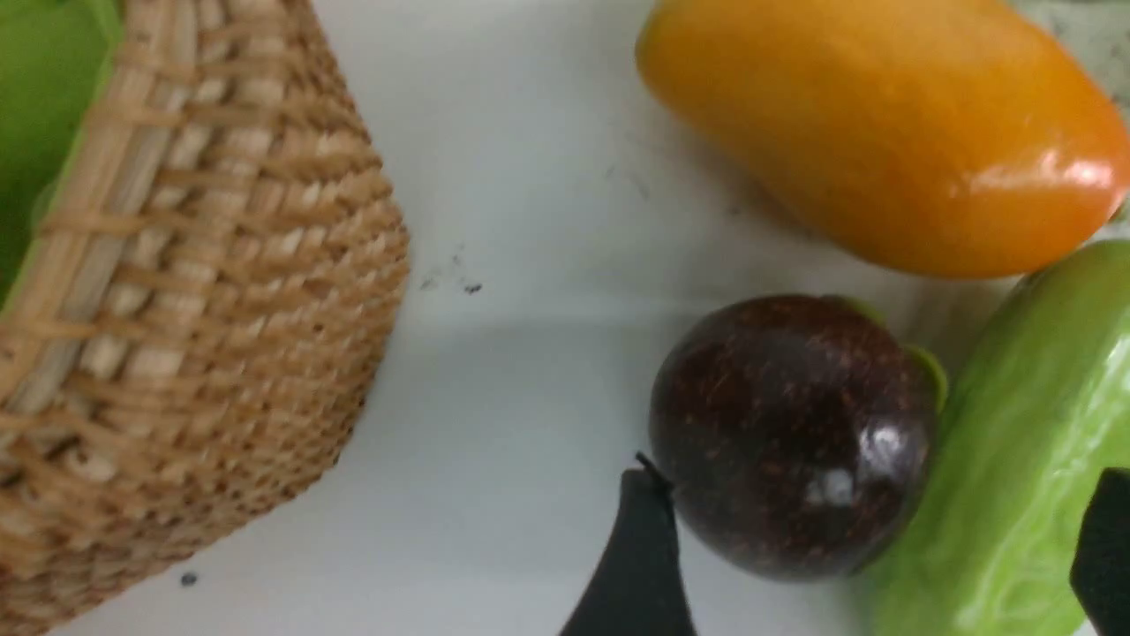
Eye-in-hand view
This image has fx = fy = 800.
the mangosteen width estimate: 2.3 in
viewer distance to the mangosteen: 6.4 in
